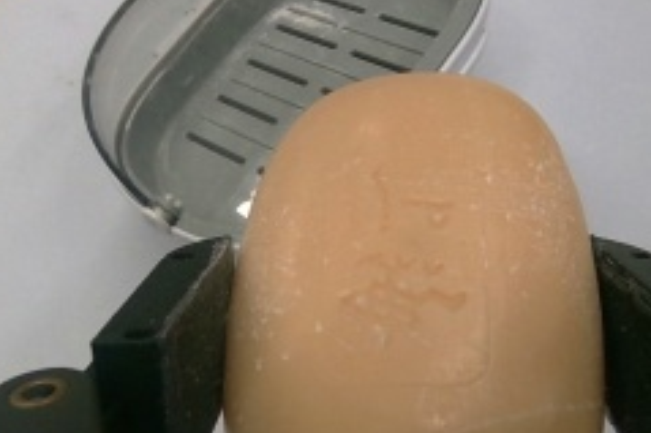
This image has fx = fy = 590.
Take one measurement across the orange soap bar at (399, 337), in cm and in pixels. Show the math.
Physical size ≈ 5.5 cm
Edge pixels: (230, 337), (600, 337)
Size in the image = 600 − 230 = 370 px
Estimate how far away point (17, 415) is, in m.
0.067
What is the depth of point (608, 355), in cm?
9.4
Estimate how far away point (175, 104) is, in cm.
18.5
